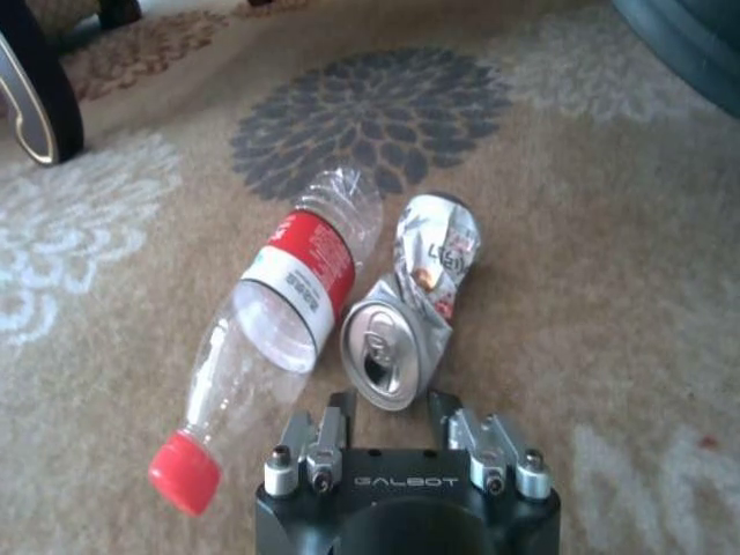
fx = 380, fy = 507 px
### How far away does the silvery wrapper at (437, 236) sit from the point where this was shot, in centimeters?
About 25.1 cm from the camera.

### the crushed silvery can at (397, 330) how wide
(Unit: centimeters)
Maybe 5.2 cm.

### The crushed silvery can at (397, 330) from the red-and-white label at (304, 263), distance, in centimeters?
The distance is about 6.6 cm.

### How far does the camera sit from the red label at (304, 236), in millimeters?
Close to 241 mm.

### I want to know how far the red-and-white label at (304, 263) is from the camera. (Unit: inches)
9.1 in from the camera.

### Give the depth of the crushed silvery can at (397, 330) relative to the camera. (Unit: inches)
The depth is 8.4 in.

